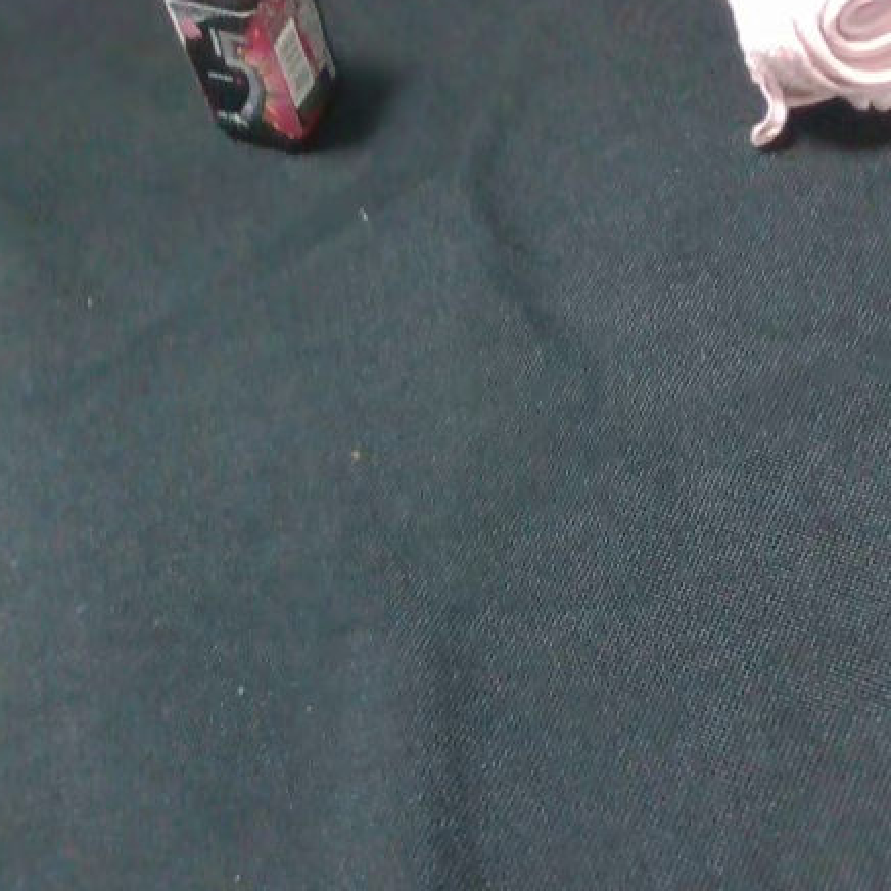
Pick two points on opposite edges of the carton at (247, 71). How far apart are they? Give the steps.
Actual size ≈ 5.5 cm
Edge pixels: (195, 71), (334, 71)
Size in the image = 334 − 195 = 139 px
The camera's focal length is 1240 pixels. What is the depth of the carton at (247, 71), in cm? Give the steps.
Distance = focal length × actual size / size in the image = 1240 × 5.5 / 139 = 49.1 cm
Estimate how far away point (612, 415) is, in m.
0.413
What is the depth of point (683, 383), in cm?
41.4
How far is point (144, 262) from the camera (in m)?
0.483
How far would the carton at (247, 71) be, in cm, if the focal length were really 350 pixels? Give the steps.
Distance = focal length × actual size / size in the image = 350 × 5.5 / 139 = 13.8 cm
